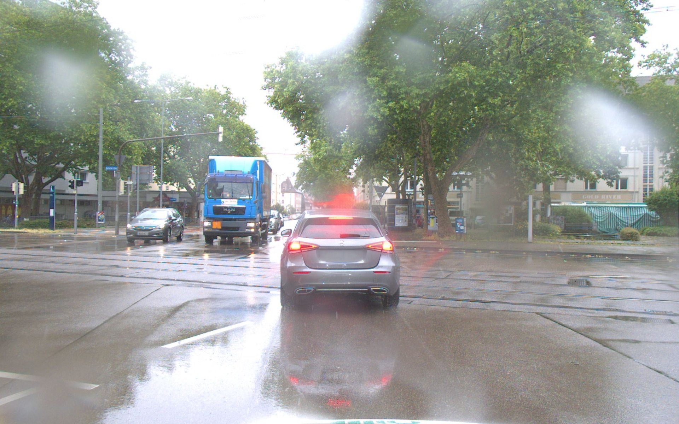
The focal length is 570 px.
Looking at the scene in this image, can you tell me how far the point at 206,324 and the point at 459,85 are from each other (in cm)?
2401

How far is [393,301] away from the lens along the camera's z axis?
25.9 feet

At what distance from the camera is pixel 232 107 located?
253ft

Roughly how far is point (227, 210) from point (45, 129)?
3094 cm

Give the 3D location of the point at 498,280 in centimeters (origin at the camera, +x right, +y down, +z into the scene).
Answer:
(320, 143, 1196)

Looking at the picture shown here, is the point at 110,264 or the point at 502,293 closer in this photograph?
the point at 502,293

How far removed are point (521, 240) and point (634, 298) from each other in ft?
77.1

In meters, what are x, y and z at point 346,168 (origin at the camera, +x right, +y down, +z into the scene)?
(0.12, -4.18, 61.65)

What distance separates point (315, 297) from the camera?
25.7 ft

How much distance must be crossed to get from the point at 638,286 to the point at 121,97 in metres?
50.1

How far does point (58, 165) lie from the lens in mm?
62771

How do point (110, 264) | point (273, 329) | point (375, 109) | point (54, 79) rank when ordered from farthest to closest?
point (54, 79), point (375, 109), point (110, 264), point (273, 329)

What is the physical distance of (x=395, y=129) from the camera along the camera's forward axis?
1801 inches

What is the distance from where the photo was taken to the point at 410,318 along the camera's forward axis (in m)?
7.74

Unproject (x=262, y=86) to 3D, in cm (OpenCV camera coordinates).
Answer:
(-494, -698, 3431)

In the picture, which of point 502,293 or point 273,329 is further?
point 502,293

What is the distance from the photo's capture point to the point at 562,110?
33.5 metres

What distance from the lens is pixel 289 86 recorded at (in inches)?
1254

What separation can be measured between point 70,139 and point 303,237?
4521cm

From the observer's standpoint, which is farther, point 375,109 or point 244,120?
point 244,120

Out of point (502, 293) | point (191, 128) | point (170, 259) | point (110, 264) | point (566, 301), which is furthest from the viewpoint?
point (191, 128)

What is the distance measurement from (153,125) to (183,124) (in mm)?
16705

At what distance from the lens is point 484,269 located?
47.5 ft
